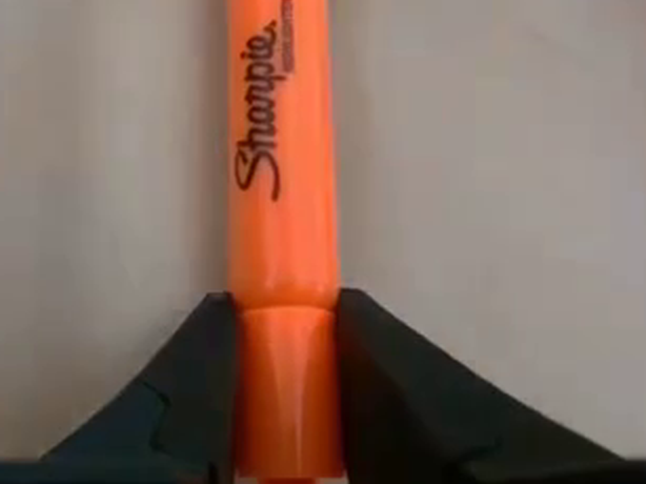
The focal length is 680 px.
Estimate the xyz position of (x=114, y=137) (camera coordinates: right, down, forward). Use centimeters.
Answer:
(-3.2, -1.6, 10.2)

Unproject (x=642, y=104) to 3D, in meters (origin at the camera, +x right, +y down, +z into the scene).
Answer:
(0.070, -0.031, 0.164)

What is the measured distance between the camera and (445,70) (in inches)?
5.44

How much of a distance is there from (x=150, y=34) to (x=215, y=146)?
0.85 inches

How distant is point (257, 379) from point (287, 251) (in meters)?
0.017

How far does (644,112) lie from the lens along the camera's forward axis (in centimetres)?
16.4

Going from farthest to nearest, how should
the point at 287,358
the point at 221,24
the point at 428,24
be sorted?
the point at 428,24 → the point at 221,24 → the point at 287,358

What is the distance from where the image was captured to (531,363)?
131 millimetres

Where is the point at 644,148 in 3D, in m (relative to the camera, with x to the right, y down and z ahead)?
(0.069, -0.021, 0.161)

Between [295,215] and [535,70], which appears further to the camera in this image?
[535,70]

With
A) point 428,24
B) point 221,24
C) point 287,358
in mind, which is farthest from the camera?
point 428,24

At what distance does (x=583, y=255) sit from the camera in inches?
5.67

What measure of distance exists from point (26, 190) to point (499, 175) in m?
0.089

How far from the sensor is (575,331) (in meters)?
0.138

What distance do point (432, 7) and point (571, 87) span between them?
3.6cm

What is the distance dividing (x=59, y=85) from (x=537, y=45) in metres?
0.102

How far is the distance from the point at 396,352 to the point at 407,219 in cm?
4.4

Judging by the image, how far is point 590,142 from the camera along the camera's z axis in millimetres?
153

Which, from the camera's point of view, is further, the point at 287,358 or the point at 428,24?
the point at 428,24

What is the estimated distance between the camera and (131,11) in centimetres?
10.8

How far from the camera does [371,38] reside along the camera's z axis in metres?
0.131

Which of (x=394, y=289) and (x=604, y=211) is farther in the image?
(x=604, y=211)

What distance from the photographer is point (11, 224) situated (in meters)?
0.091
